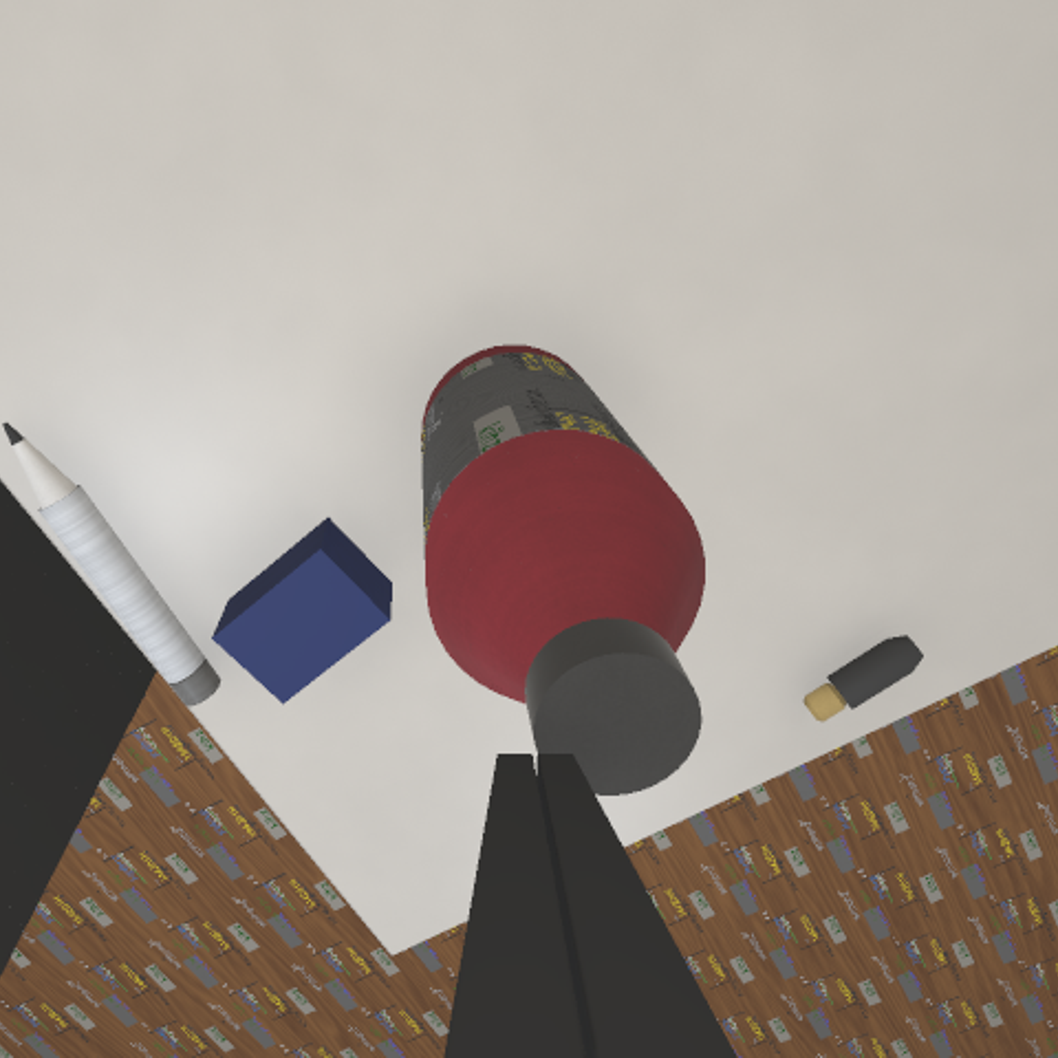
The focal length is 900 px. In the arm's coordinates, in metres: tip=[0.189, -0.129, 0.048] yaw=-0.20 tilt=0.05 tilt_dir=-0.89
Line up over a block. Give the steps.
Block: at (305, 611)
Spot straight below the gripper: (513, 681)
Offset right in the picture ≈ -0.060 m
Offset up in the picture ≈ -0.049 m (measured parallel to the ground, though from here the point appears above the landing spot)
Picture right, in the arm's axes = (cos(yaw), sin(yaw)) = (cos(-0.20), sin(-0.20)) = (0.980, -0.199)
Picture up, in the arm's axes = (-sin(yaw), cos(yaw)) = (0.199, 0.980)
Move = offset right × picture right + offset up × picture up = -0.060 × (0.980, -0.199) + (-0.049) × (0.199, 0.980) = (-0.069, -0.036) m
Goal = tip + move = (0.189, -0.129) + (-0.069, -0.036) = (0.120, -0.165) m
Distance to move = √((-0.069)² + (-0.036)²) = 0.078 m
Lined up before the move (within 0.02 m)? 0.078 ≥ 0.02, so no
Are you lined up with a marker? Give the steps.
Marker: at (115, 576)
Spot straight below the gripper: (513, 681)
Offset right in the picture ≈ -0.133 m
Offset up in the picture ≈ -0.040 m (measured parallel to the ground, though from here the point appears above the landing spot)
Picture right, in the arm's axes = (cos(yaw), sin(yaw)) = (cos(-0.20), sin(-0.20)) = (0.980, -0.199)
Picture up, in the arm's axes = (-sin(yaw), cos(yaw)) = (0.199, 0.980)
Move = offset right × picture right + offset up × picture up = -0.133 × (0.980, -0.199) + (-0.040) × (0.199, 0.980) = (-0.138, -0.013) m
Goal = tip + move = (0.189, -0.129) + (-0.138, -0.013) = (0.051, -0.142) m
Distance to move = √((-0.138)² + (-0.013)²) = 0.139 m
Lined up (within 0.02 m)? 0.139 ≥ 0.02, so no
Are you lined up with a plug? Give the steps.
Plug: at (865, 677)
Spot straight below the gripper: (513, 681)
Offset right in the picture ≈ 0.160 m
Offset up in the picture ≈ -0.094 m
Picture right, in the arm's axes = (cos(yaw), sin(yaw)) = (cos(-0.20), sin(-0.20)) = (0.980, -0.199)
Picture up, in the arm's axes = (-sin(yaw), cos(yaw)) = (0.199, 0.980)
Move = offset right × picture right + offset up × picture up = 0.160 × (0.980, -0.199) + (-0.094) × (0.199, 0.980) = (0.138, -0.124) m
Goal = tip + move = (0.189, -0.129) + (0.138, -0.124) = (0.327, -0.253) m
Distance to move = √(0.138² + (-0.124)²) = 0.186 m
Lined up (within 0.02 m)? 0.186 ≥ 0.02, so no
